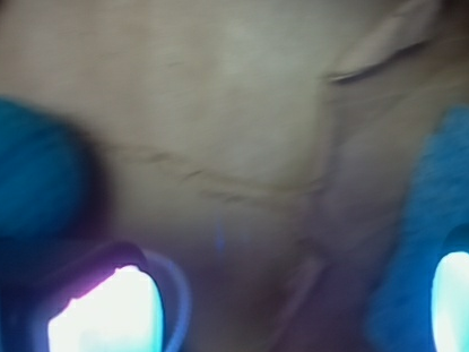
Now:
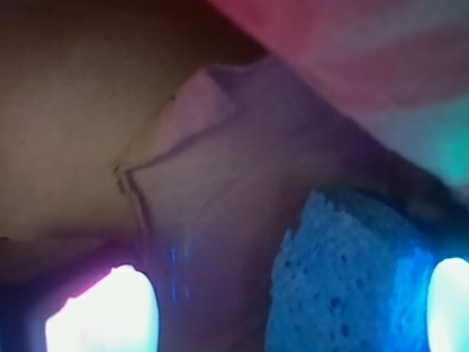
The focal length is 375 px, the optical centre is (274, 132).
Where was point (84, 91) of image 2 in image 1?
[281, 19]
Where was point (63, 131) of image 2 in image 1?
[264, 47]
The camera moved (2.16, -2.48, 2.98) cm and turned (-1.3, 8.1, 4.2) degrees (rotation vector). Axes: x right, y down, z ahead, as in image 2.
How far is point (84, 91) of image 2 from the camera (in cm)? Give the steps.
In image 1: (281, 19)
Lens distortion: small
With the camera's turn undone = (281, 19) rotated by (1.3, -8.1, -4.2) degrees = (219, 10)
Shift in x = 219 − 84 = 135 px
Pixels from centre = 219 − 274 = -55 px
Depth = (focal length × move right − pixels from centre × move ahead) ÷ shift = (375 × 2.16 − (-55) × 2.98) ÷ 135 = (810 − (-163.9)) ÷ 135 = 973.9 ÷ 135 = 7.2 cm
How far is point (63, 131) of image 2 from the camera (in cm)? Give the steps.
In image 1: (264, 47)
Lens distortion: too large to triangulate
Depth ≈ 7.0 cm
